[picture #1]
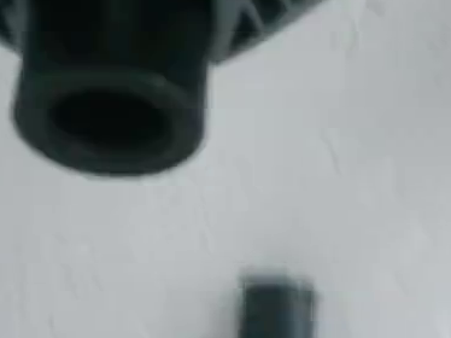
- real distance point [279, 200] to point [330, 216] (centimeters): 3
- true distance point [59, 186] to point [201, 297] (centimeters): 9
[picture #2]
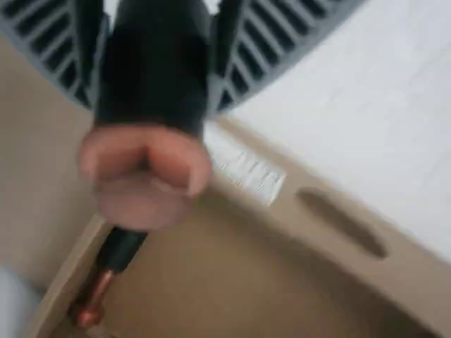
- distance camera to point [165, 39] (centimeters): 7
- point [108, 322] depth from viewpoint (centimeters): 27
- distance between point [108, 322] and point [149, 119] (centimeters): 26
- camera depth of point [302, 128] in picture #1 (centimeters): 28
